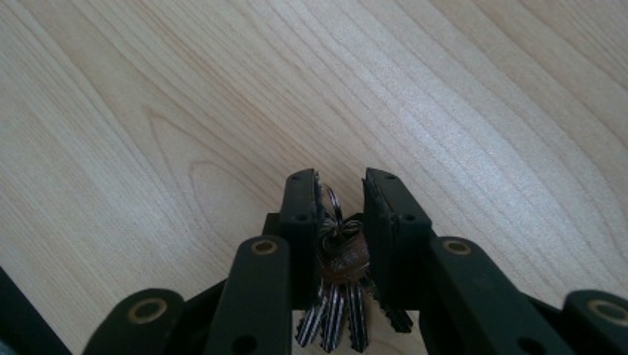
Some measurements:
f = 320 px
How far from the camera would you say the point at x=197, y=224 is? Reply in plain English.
Depth: 13.3 cm.
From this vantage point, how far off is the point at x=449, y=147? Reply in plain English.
The camera is 12.1 cm from the point at x=449, y=147.
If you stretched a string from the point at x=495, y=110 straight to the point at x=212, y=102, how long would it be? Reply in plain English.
Approximately 11.0 cm.
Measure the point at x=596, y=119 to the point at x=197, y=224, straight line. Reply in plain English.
Roughly 15.6 cm in a straight line.
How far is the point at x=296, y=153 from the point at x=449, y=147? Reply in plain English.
~5.8 cm
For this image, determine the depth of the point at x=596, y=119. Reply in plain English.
It's about 11.5 cm away.
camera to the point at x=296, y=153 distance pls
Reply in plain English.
Depth: 12.8 cm.
